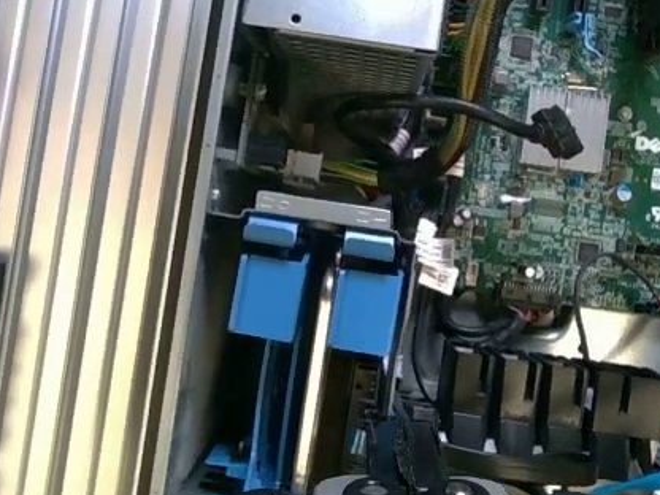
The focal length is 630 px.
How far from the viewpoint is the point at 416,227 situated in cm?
28.6

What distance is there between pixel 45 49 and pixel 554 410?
339mm

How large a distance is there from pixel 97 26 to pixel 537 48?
255 mm

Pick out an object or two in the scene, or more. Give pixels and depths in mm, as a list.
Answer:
- disk (321, 303): 213 mm

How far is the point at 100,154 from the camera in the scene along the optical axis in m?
0.369

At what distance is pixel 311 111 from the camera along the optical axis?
0.320 metres

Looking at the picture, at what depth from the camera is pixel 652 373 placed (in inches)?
10.94

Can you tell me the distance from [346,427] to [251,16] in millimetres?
137

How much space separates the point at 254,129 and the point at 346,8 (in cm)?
5.6

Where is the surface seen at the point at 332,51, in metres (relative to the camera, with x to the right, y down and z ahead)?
(0.001, -0.067, 0.209)

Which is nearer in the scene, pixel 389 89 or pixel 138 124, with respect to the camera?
pixel 389 89

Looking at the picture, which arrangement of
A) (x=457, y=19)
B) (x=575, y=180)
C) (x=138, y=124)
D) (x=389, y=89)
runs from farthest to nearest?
(x=138, y=124) → (x=575, y=180) → (x=457, y=19) → (x=389, y=89)

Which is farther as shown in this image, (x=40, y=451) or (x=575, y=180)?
(x=40, y=451)

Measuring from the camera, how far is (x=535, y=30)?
334 mm

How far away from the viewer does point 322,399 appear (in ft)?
0.700

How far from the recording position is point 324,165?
0.863 feet

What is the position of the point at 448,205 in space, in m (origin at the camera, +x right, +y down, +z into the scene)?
(0.055, -0.020, 0.288)

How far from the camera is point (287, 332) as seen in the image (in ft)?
0.679
